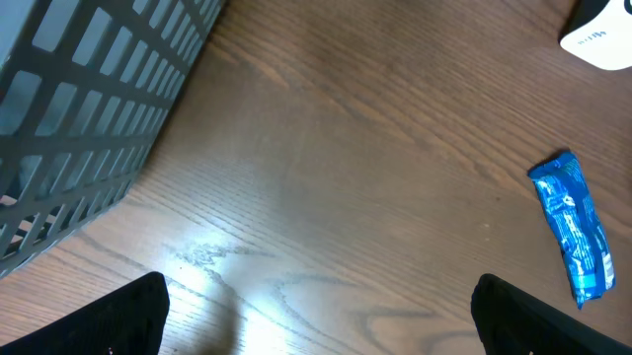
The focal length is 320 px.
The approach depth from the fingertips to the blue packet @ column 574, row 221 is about 0.260 m.
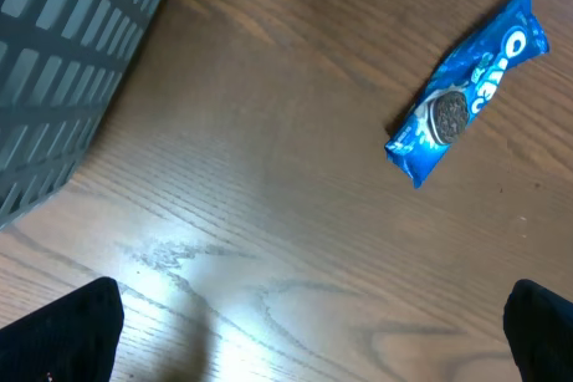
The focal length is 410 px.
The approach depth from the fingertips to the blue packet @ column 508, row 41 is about 0.278 m.
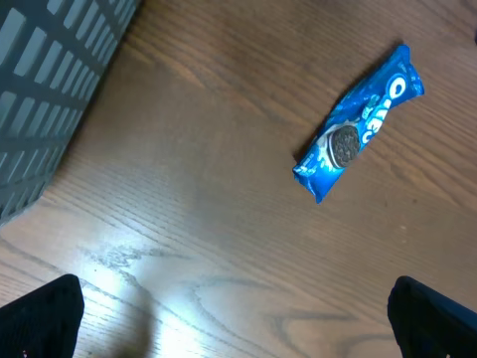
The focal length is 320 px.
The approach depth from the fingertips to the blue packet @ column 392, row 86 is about 0.278 m.
